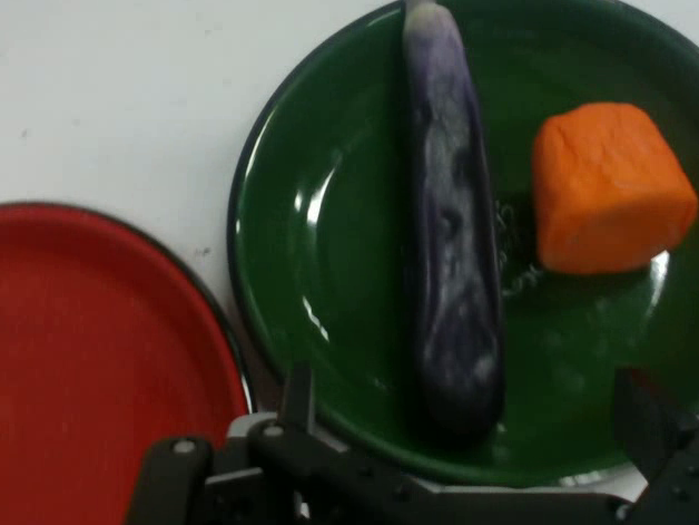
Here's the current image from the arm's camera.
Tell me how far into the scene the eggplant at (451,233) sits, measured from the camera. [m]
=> 0.262
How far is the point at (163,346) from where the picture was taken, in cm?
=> 29.8
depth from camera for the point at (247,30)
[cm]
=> 36.0
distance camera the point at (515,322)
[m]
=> 0.286
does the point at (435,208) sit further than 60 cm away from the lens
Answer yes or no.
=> No.
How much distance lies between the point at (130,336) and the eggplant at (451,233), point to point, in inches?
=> 5.9
